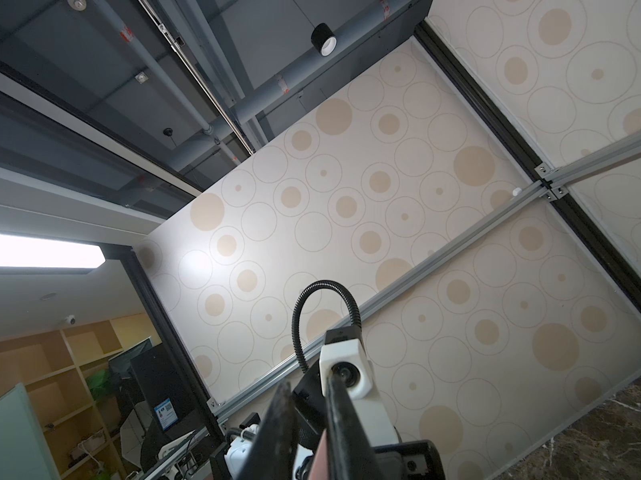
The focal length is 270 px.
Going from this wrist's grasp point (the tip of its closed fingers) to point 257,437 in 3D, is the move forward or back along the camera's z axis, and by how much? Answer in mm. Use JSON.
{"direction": "back", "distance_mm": 29}

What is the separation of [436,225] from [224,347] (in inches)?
25.50

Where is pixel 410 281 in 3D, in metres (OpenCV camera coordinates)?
(0.228, 0.098, 0.694)

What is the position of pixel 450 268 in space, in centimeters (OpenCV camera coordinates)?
(33.4, 6.9, 71.0)

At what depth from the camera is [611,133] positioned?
1.759 feet

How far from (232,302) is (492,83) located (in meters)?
0.868

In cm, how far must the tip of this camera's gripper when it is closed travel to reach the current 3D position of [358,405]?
12.7

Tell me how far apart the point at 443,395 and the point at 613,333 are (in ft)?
1.402

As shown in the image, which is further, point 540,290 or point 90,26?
point 90,26

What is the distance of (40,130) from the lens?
1747 mm

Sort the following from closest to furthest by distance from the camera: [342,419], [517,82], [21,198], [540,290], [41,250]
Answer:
[342,419] → [41,250] → [517,82] → [540,290] → [21,198]

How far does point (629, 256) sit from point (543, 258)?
16.1 centimetres

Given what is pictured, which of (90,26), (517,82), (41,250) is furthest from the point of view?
(90,26)

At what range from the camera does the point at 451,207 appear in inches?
28.69

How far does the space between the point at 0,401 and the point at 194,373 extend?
84.14 inches

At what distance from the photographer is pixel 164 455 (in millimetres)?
824

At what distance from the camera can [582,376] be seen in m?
0.667

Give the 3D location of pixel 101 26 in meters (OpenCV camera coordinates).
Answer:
(-1.534, -1.404, 1.809)

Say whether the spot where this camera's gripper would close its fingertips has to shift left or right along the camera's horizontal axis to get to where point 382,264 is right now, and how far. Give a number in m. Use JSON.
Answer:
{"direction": "right", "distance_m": 0.168}

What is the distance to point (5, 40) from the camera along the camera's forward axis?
1.574 meters

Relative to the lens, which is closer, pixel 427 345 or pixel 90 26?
pixel 427 345

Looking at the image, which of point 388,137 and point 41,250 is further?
point 388,137

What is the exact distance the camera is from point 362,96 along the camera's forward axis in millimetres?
775

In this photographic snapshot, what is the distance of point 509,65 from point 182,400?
1.220m

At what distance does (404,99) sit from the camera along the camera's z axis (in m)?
0.767

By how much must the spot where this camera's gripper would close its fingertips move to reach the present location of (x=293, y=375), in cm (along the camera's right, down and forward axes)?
(-6.7, 28.1, 60.8)

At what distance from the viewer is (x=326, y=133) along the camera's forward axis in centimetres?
76.9
